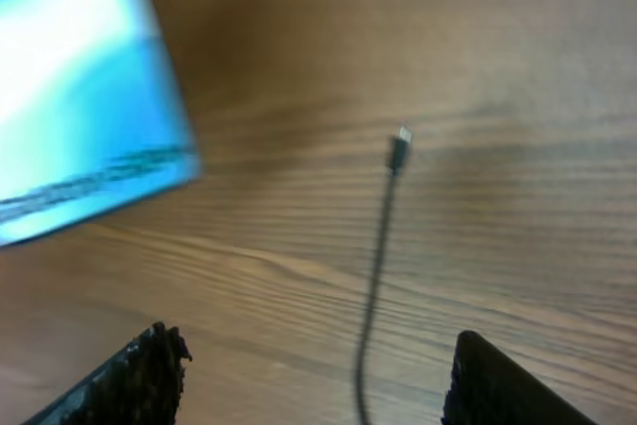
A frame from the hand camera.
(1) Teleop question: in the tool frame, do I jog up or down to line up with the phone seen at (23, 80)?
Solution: It's up.
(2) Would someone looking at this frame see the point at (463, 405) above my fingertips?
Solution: No.
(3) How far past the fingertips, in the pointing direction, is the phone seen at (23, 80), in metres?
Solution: Close to 0.073 metres.
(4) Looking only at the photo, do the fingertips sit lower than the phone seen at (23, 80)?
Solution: Yes.
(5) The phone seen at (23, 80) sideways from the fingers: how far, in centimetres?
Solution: Estimate: 9.4 centimetres to the left.
